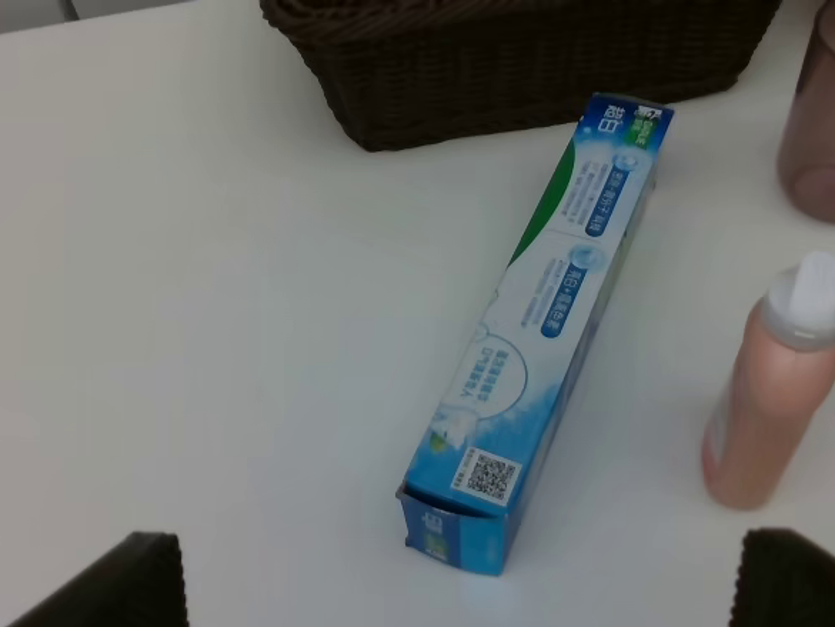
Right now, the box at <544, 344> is 228 mm from the gripper tips.
